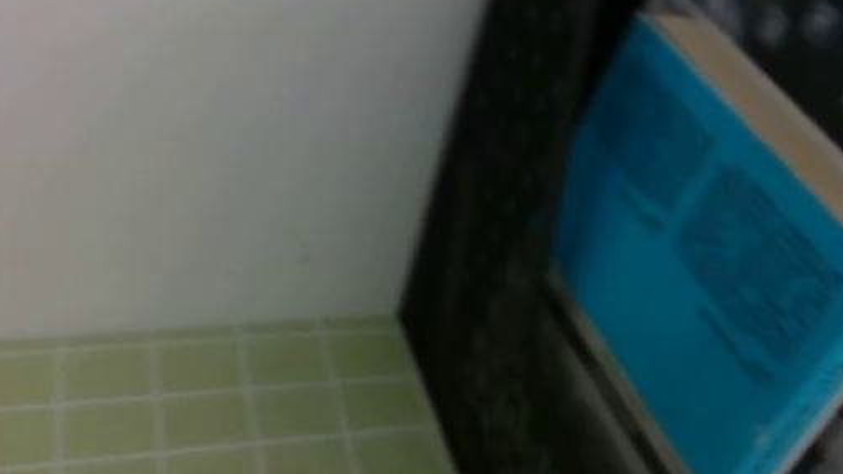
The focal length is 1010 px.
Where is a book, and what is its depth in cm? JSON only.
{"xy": [739, 268], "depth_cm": 35.9}
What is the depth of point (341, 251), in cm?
60.1
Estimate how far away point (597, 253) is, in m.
0.44
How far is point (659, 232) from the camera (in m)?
0.40
